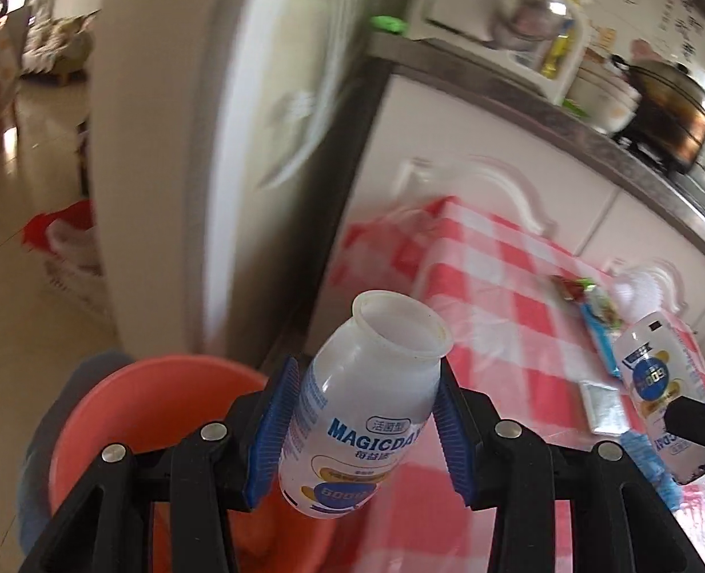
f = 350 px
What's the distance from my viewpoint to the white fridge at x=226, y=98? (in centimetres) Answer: approximately 20.0 centimetres
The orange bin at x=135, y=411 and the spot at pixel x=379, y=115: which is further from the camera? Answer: the spot at pixel x=379, y=115
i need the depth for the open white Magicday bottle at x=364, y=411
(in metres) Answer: approximately 0.086 metres
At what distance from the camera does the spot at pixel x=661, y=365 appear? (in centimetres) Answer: approximately 12.0 centimetres
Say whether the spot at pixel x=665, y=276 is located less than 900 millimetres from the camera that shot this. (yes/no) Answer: yes
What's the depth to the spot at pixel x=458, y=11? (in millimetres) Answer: approximately 320 millimetres
